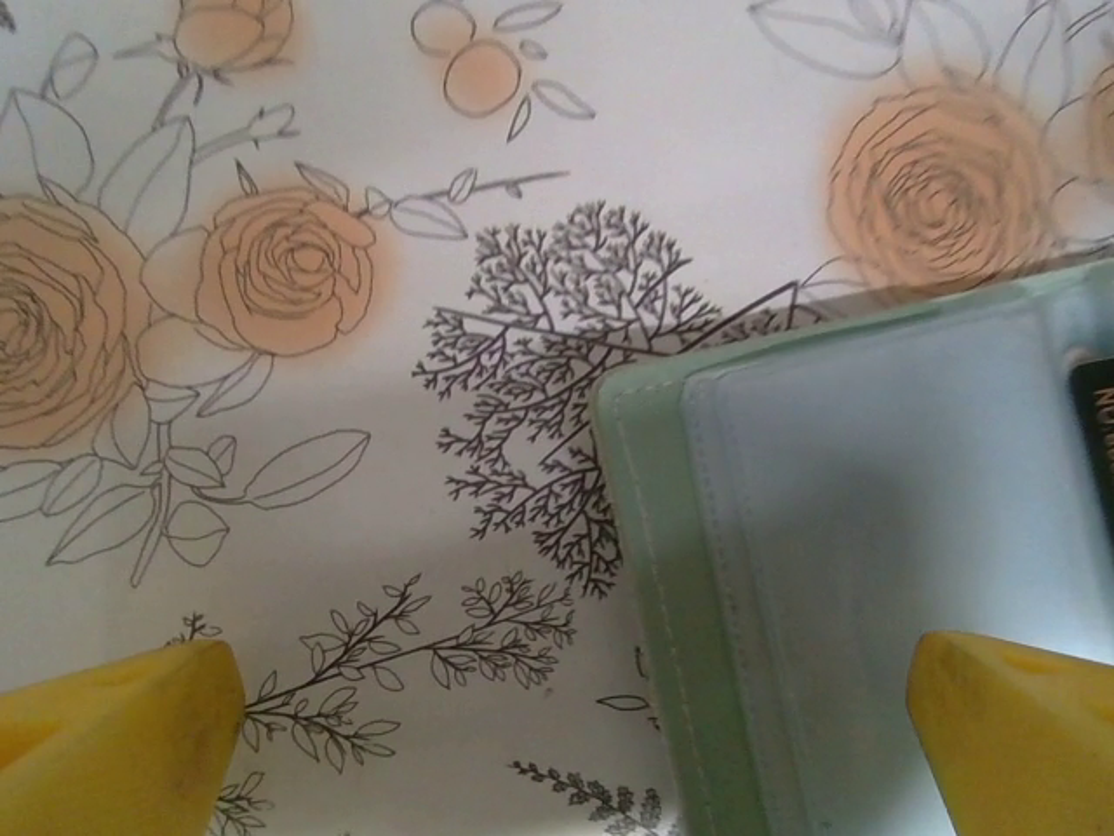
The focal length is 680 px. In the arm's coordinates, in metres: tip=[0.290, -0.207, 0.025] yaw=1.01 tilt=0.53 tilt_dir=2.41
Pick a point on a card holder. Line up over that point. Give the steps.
Card holder: at (895, 488)
Spot straight below the gripper: (568, 646)
Error right in the image ≈ 0.052 m
Error up in the image ≈ 0.023 m
Image right, in the arm's axes = (cos(yaw), sin(yaw)) = (cos(1.01), sin(1.01)) = (0.532, 0.847)
Image up, in the arm's axes = (-sin(yaw), cos(yaw)) = (-0.847, 0.532)
Move = error right · image right + error up · image up = 0.052 · (0.532, 0.847) + 0.023 · (-0.847, 0.532) = (0.008, 0.056) m
New position = tip + move = (0.290, -0.207) + (0.008, 0.056) = (0.298, -0.151) m
Distance to move = √(0.008² + 0.056²) = 0.057 m
Lined up before moving (within 0.02 m)? 0.057 ≥ 0.02, so no
